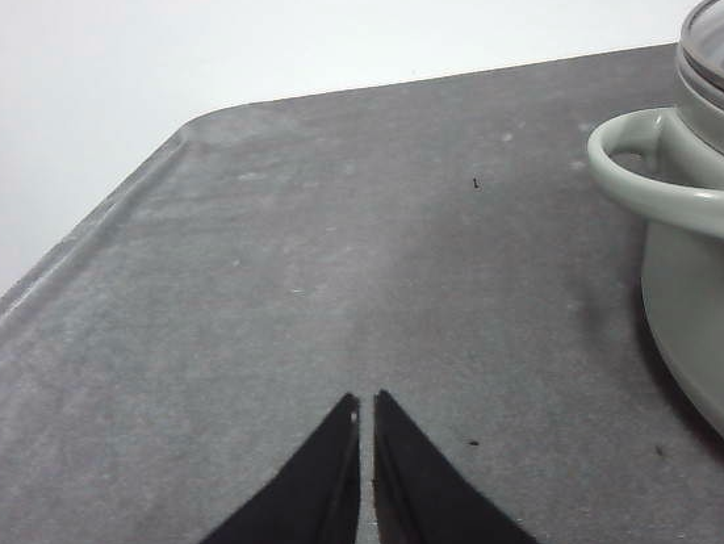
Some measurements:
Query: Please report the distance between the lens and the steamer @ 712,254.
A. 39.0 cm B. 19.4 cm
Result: B. 19.4 cm
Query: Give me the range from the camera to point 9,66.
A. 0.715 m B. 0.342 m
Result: A. 0.715 m
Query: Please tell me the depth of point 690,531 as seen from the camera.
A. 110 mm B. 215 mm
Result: B. 215 mm
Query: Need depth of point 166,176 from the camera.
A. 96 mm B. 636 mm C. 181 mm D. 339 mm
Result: B. 636 mm
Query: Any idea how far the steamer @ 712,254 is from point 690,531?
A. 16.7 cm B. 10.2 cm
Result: B. 10.2 cm
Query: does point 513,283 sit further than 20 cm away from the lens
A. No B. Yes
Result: B. Yes
